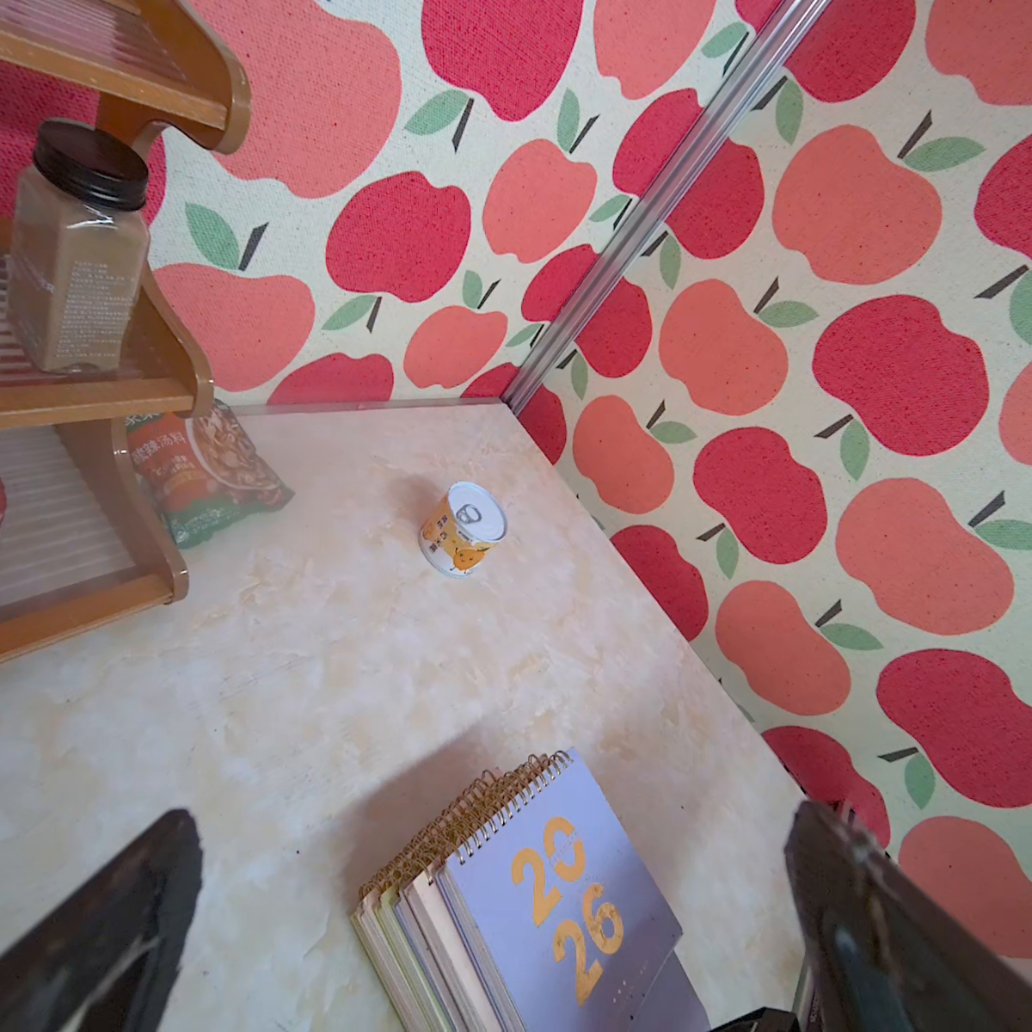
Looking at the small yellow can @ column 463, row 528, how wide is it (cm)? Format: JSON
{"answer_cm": 9.1}
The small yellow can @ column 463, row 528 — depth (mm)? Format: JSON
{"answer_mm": 572}
